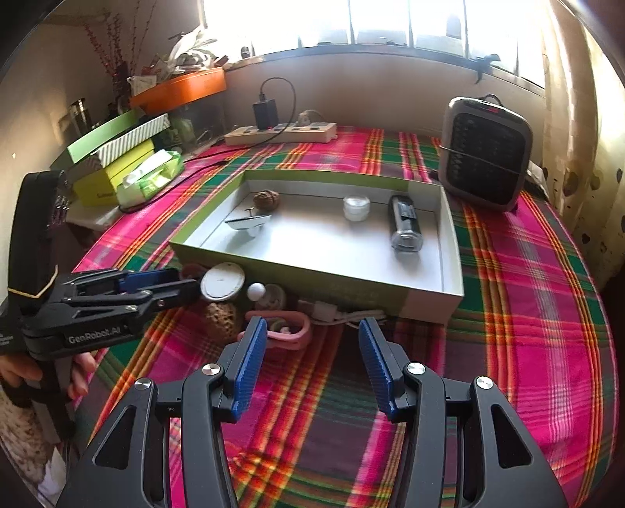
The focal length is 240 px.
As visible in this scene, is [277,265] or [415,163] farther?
[415,163]

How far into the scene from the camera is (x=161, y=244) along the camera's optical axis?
25.8 cm

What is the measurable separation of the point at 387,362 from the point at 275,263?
0.10 metres

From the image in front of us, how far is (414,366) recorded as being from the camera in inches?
2.99

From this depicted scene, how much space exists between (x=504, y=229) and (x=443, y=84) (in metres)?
0.41

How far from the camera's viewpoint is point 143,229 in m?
0.29

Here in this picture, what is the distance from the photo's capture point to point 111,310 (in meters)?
0.10

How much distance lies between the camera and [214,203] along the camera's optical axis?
245 mm

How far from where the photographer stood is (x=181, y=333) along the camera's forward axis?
0.17 meters

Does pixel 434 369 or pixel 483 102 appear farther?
pixel 483 102

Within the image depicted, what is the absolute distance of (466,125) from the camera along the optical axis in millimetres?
198

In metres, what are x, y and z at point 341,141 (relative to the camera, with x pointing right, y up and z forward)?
(0.060, 0.237, 0.430)

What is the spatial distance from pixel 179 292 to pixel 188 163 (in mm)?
418

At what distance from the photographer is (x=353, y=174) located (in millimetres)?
247

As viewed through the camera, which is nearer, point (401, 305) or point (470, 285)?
point (401, 305)

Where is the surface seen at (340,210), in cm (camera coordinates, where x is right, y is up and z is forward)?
(3.3, 5.6, 25.6)

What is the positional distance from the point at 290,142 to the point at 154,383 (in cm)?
48.4

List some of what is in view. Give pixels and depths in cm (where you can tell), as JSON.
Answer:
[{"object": "white cable", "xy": [324, 311]}, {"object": "pink straps", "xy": [289, 332], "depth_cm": 15.0}, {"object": "grey heater", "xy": [486, 152], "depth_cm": 19.9}, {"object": "white floor", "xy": [320, 242], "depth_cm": 22.5}]
